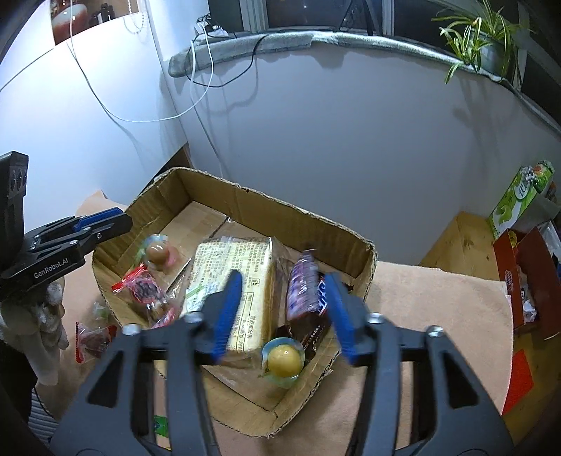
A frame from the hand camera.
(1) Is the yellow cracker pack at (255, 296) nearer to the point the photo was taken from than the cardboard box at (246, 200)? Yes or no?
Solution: Yes
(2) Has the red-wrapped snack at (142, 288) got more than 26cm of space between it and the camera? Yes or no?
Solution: No
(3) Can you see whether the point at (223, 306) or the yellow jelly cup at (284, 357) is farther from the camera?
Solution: The yellow jelly cup at (284, 357)
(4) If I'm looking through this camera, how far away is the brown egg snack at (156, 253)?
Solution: 21.4cm
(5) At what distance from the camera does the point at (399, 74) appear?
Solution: 33.8cm
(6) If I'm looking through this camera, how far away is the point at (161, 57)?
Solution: 43.8cm
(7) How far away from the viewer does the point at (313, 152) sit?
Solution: 58.3cm
